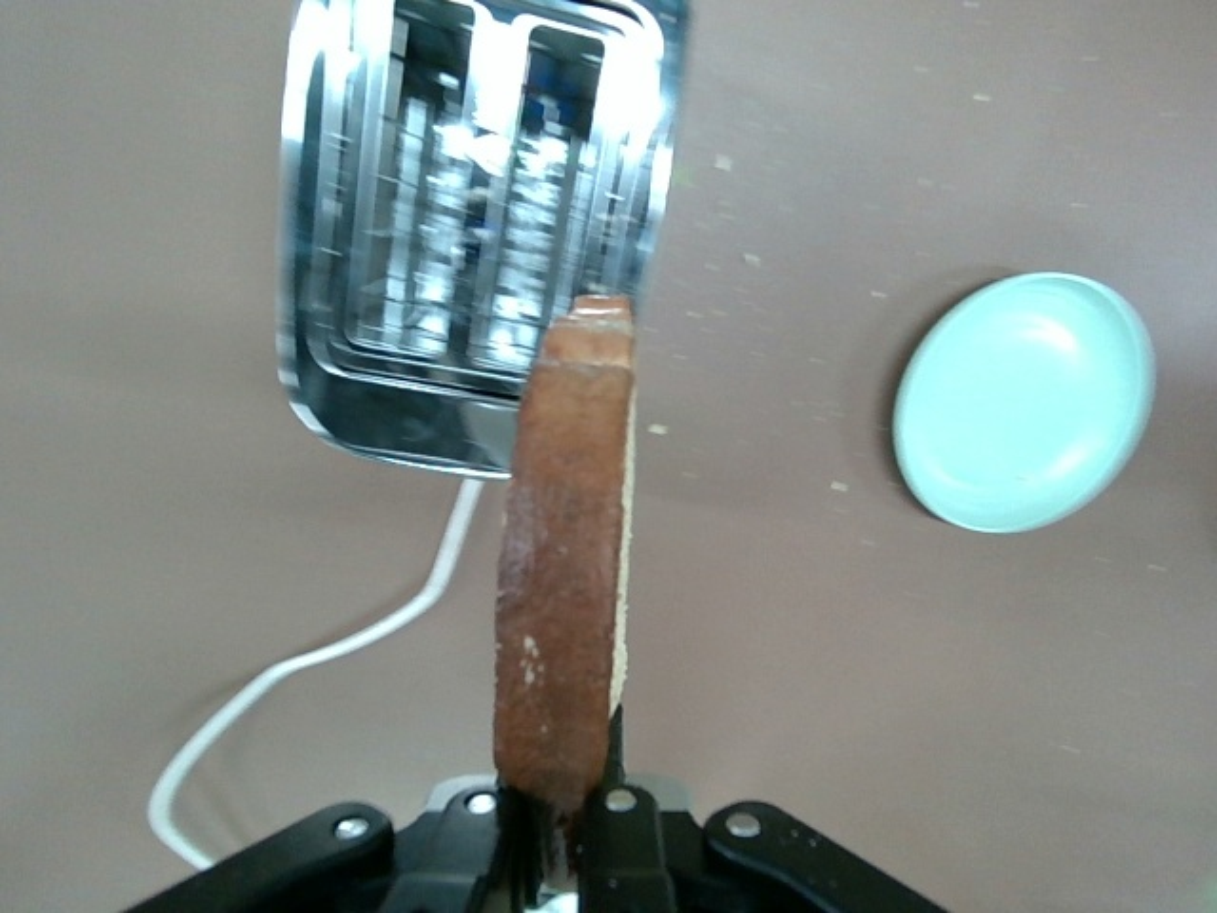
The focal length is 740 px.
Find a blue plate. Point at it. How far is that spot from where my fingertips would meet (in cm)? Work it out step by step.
Where the fingertips would meet: at (568, 743), depth ≈ 16.4 cm
Blue plate: at (1023, 398), depth ≈ 55.9 cm
Forward = object depth - fingertip depth = 55.9 - 16.4 = 39.5 cm
Right of the fingertips ≈ 32.3 cm
Down from the fingertips ≈ -11.3 cm
Distance = sqrt(forward^2 + right^2 + down^2) = sqrt(39.5^2 + 32.3^2 + (-11.3)^2) = 52.3 cm
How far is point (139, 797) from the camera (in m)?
0.58
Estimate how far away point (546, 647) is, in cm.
11.1
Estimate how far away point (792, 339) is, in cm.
52.6
